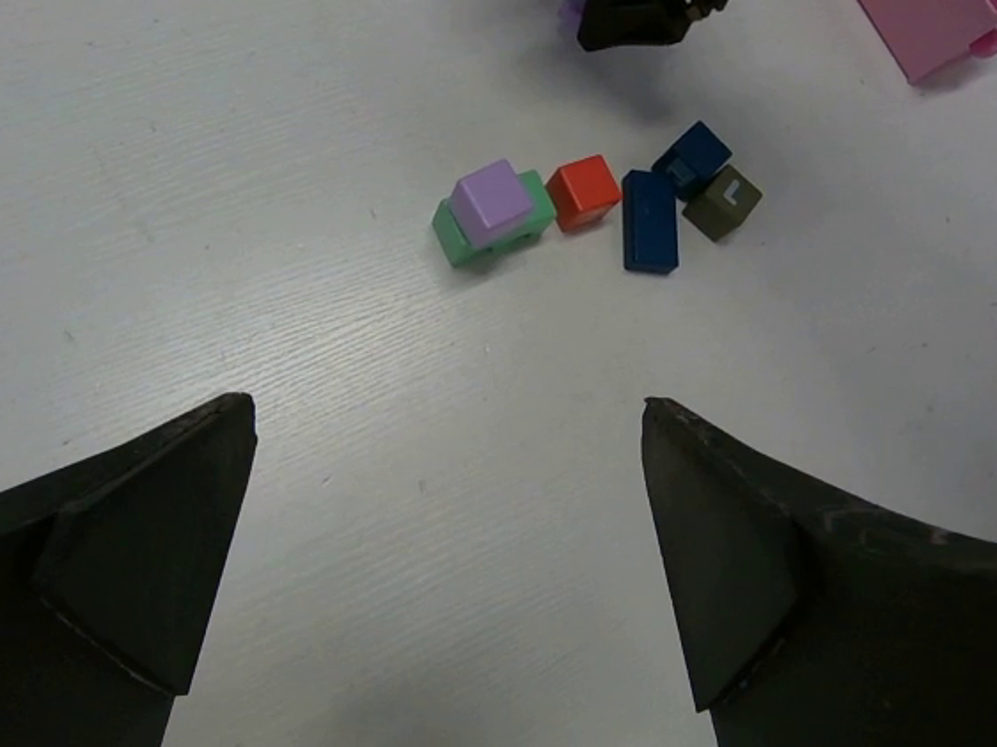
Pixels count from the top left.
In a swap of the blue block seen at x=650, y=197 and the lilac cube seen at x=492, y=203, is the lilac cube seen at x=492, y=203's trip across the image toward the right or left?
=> Right
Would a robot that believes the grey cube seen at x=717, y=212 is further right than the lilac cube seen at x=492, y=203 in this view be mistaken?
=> No
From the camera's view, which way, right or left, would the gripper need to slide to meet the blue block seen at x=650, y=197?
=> Right
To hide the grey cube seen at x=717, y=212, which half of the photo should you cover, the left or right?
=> Right
